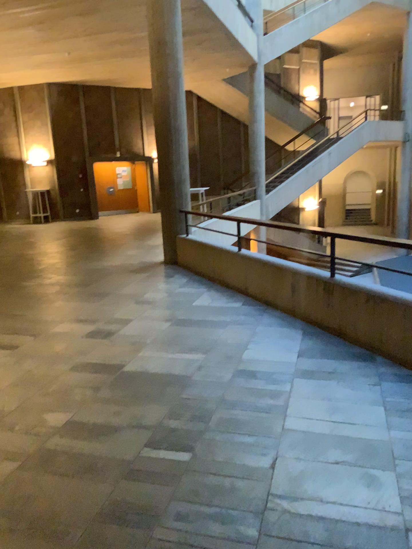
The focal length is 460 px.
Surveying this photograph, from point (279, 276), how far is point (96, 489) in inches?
126

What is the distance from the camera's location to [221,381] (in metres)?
3.40

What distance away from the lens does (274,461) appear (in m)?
2.44

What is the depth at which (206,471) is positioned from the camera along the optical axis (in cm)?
238

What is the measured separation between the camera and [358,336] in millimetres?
3928

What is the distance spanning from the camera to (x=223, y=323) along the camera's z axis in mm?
4707

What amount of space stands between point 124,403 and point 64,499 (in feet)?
3.11

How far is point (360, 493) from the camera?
2170 millimetres

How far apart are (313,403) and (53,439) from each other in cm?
165

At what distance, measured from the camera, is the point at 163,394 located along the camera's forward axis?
10.6 ft

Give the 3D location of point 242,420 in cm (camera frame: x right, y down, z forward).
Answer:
(23, 95, 286)

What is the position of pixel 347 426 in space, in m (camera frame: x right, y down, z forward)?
(0.85, 0.95, 2.72)

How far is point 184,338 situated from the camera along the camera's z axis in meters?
4.33

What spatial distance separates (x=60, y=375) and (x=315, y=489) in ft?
7.24

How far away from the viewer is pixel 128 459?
8.24ft

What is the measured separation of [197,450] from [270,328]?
6.90 ft

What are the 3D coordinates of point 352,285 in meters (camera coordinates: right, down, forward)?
(1.29, 0.15, 4.00)

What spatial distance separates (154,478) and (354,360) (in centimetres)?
199
